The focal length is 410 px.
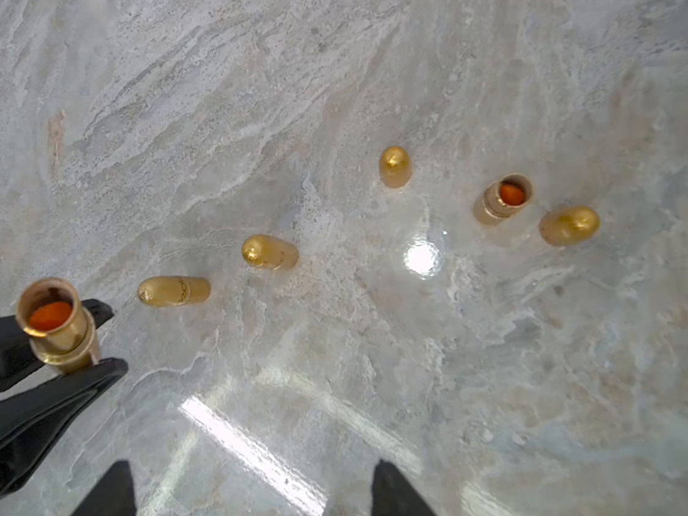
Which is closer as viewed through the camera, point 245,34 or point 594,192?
point 594,192

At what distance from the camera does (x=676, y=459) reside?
0.26m

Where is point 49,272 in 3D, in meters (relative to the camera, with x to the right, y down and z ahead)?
(-0.259, 0.012, 0.317)

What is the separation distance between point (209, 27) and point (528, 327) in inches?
11.75

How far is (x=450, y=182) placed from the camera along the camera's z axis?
0.918 ft

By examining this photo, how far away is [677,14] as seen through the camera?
0.888 ft

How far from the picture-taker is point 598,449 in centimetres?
26.5

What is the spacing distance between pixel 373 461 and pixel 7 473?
0.681 feet

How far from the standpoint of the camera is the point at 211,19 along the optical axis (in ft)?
1.00

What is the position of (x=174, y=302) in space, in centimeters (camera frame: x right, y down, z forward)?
(-11.1, 2.7, 25.0)

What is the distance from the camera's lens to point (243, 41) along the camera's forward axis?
0.987 ft

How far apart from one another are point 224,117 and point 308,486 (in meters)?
0.26

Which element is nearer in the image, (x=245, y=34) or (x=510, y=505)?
(x=510, y=505)

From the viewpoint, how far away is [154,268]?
0.996ft

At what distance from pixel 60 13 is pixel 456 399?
438 millimetres

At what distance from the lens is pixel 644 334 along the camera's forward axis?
0.870ft

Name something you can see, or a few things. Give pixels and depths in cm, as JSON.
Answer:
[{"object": "loose cap", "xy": [174, 290], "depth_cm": 24.5}, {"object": "orange stick", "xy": [49, 314], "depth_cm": 10.3}]
